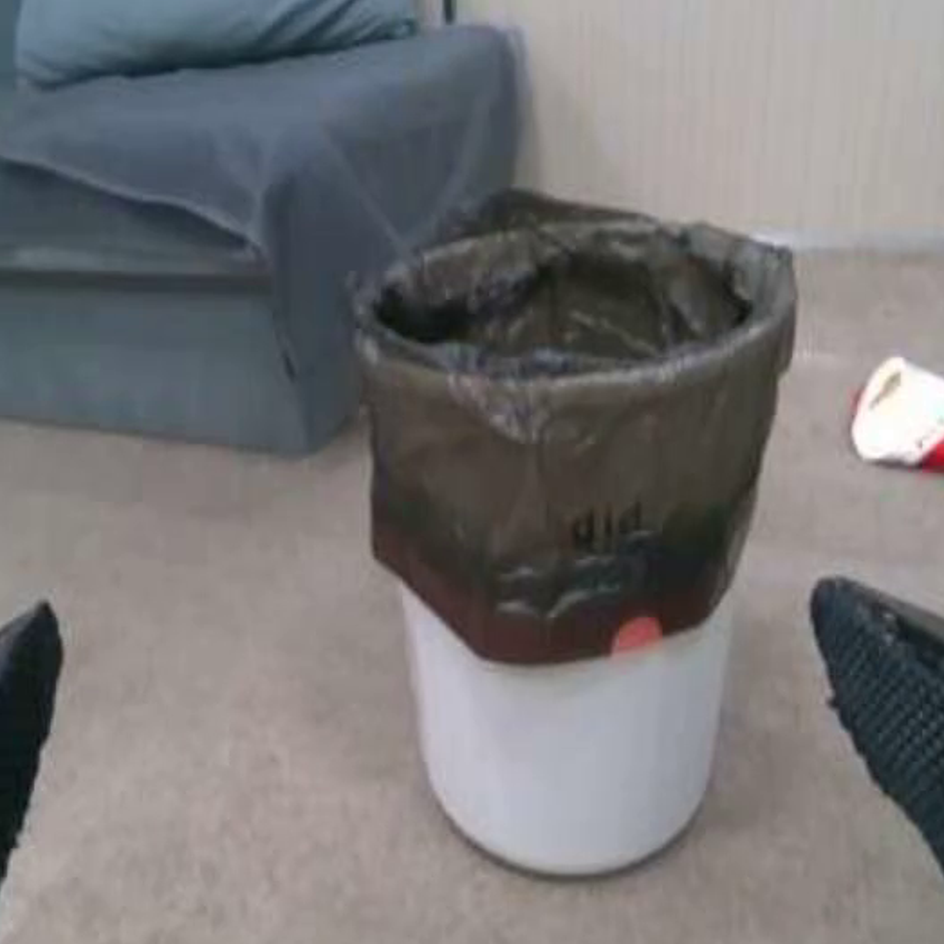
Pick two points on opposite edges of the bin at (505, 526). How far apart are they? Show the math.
Actual span: about 20.4 cm
Endpoints: (372, 502), (734, 569)
Span in the image = sqrt((734 - 372)^2 + (569 - 502)^2) = 368 px
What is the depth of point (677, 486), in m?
0.449
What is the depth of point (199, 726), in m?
0.710
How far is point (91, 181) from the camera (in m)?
1.027
